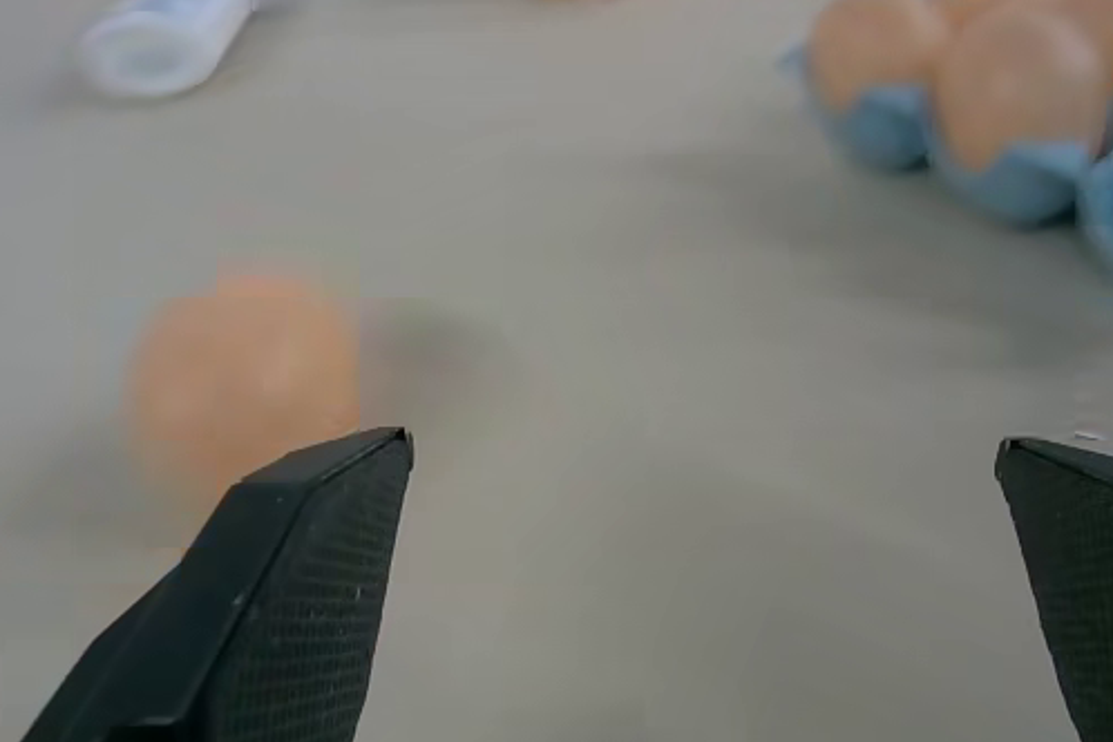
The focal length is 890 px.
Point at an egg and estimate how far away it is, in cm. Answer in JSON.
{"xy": [1020, 79], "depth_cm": 21.6}
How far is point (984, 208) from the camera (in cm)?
23.0
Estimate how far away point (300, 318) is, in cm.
16.2
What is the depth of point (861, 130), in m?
0.252
